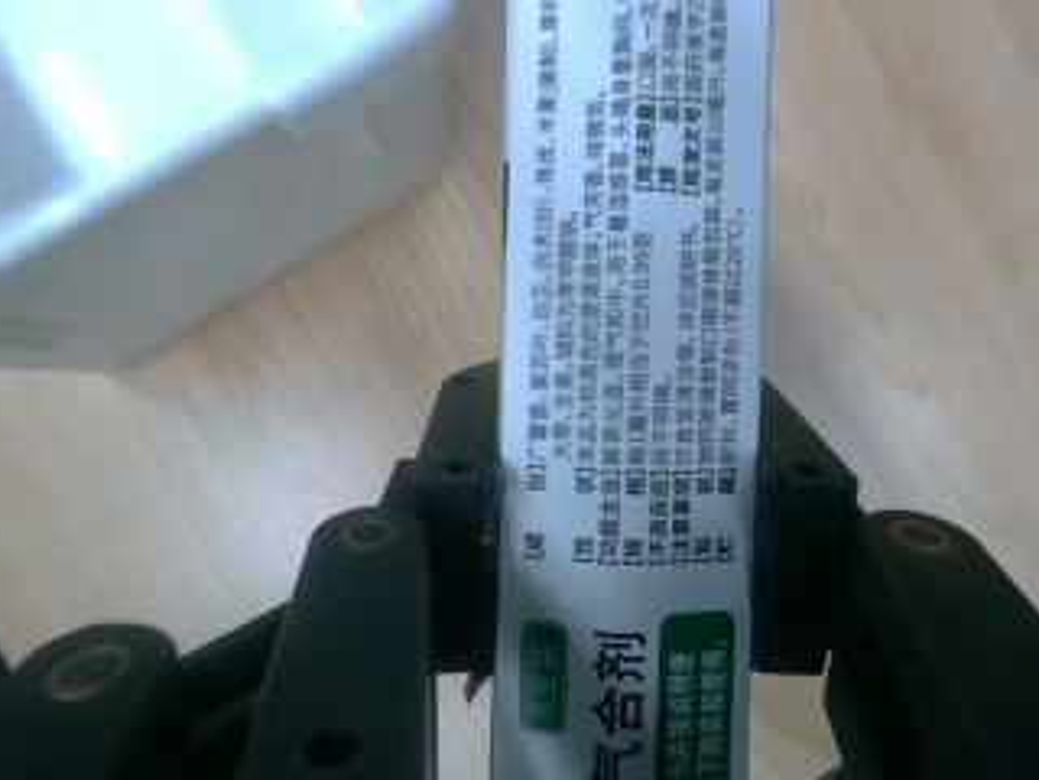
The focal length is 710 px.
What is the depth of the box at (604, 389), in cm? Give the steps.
Actual span ≈ 2.9 cm
Endpoints: (502, 387), (758, 392)
Apparent span = √((758 - 502)² + (392 - 387)²) = 256 px
Depth = focal length × actual span / apparent span = 710 × 2.9 / 256 = 8.0 cm
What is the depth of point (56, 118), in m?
0.262
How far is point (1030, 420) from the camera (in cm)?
28.0
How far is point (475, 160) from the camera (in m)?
0.269
